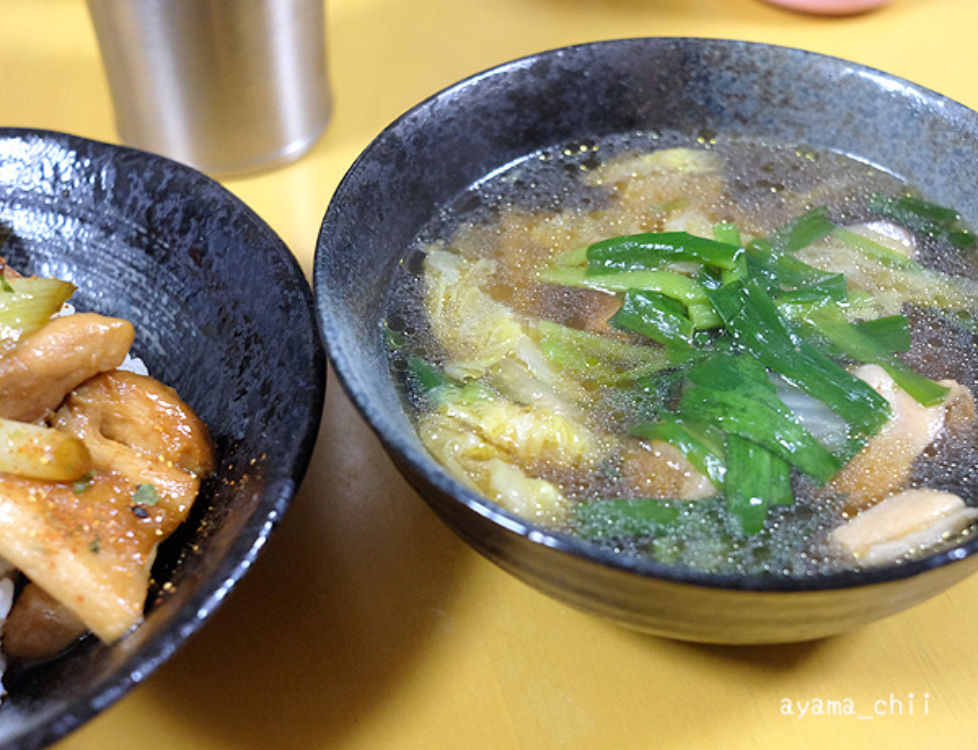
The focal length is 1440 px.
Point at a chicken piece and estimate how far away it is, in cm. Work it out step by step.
Location: (897, 439)
Edge pixels: (846, 509), (949, 380)
Size in the image = √((949 − 846)² + (509 − 380)²) = 165 px
Real size ≈ 3.4 cm
Distance from the camera = focal length × real size / size in the image = 1440 × 3.4 / 165 = 29.7 cm
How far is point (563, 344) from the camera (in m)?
0.32
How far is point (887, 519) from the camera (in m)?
0.28
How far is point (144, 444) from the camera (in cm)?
30.5
